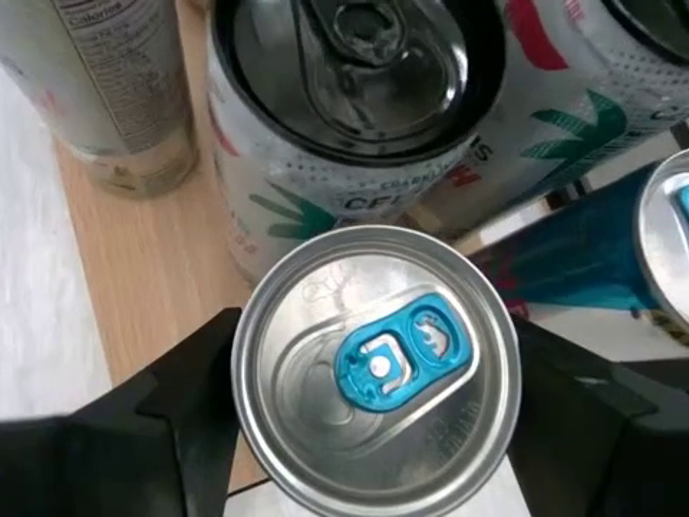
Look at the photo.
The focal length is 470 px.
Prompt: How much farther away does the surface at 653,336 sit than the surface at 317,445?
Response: Around 4.3 cm, I think.

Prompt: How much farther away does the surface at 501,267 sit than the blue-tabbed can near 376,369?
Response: Around 9.4 cm, I think.

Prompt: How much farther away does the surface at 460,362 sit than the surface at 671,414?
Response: Around 2.1 cm, I think.

